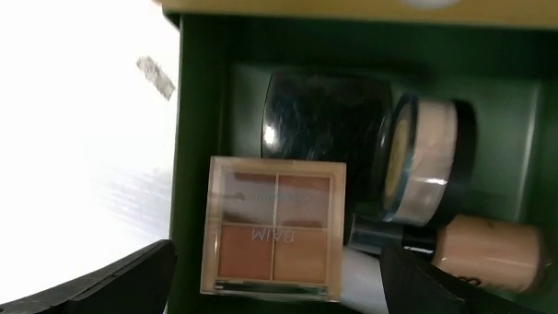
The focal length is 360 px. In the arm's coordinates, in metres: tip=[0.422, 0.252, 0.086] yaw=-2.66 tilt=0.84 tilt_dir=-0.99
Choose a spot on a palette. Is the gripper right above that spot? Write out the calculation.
Palette: at (274, 211)
Going straight down, the gripper lands at: (284, 241)
Error right in the picture ≈ -0.005 m
Error up in the picture ≈ 0.014 m
Picture right, in the arm's axes = (cos(yaw), sin(yaw)) = (cos(-2.66), sin(-2.66)) = (-0.886, -0.463)
Picture up, in the arm's axes = (-sin(yaw), cos(yaw)) = (0.463, -0.886)
Move = error right × picture right + error up × picture up = -0.005 × (-0.886, -0.463) + 0.014 × (0.463, -0.886) = (0.011, -0.010) m
Target = tip + move = (0.422, 0.252) + (0.011, -0.010) = (0.433, 0.242) m
Length of the move = √(0.011² + (-0.010)²) = 0.015 m
Lined up (within 0.02 m)? 0.015 < 0.02, so yes
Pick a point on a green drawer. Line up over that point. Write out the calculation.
Green drawer: at (516, 75)
Going straight down, the gripper lands at: (284, 241)
Error right in the picture ≈ 0.121 m
Error up in the picture ≈ 0.088 m
Picture right, in the arm's axes = (cos(yaw), sin(yaw)) = (cos(-2.66), sin(-2.66)) = (-0.886, -0.463)
Picture up, in the arm's axes = (-sin(yaw), cos(yaw)) = (0.463, -0.886)
Move = error right × picture right + error up × picture up = 0.121 × (-0.886, -0.463) + 0.088 × (0.463, -0.886) = (-0.066, -0.134) m
Target = tip + move = (0.422, 0.252) + (-0.066, -0.134) = (0.356, 0.118) m
Length of the move = √((-0.066)² + (-0.134)²) = 0.149 m
Lined up before the move (within 0.02 m)? 0.149 ≥ 0.02, so no
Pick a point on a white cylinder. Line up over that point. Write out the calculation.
White cylinder: at (362, 288)
Going straight down, the gripper lands at: (284, 241)
Error right in the picture ≈ 0.038 m
Error up in the picture ≈ -0.026 m
Picture right, in the arm's axes = (cos(yaw), sin(yaw)) = (cos(-2.66), sin(-2.66)) = (-0.886, -0.463)
Picture up, in the arm's axes = (-sin(yaw), cos(yaw)) = (0.463, -0.886)
Move = error right × picture right + error up × picture up = 0.038 × (-0.886, -0.463) + (-0.026) × (0.463, -0.886) = (-0.046, 0.005) m
Target = tip + move = (0.422, 0.252) + (-0.046, 0.005) = (0.376, 0.257) m
Length of the move = √((-0.046)² + 0.005²) = 0.046 m
Lined up before the move (within 0.02 m)? 0.046 ≥ 0.02, so no
